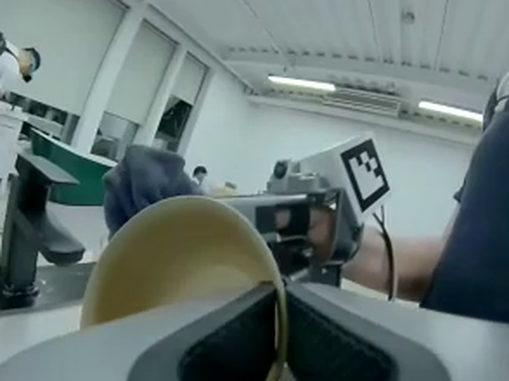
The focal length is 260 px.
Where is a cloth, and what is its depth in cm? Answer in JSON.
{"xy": [149, 175], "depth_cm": 15.7}
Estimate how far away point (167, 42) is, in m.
3.78
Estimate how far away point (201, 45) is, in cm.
410.2
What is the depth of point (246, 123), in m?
5.52
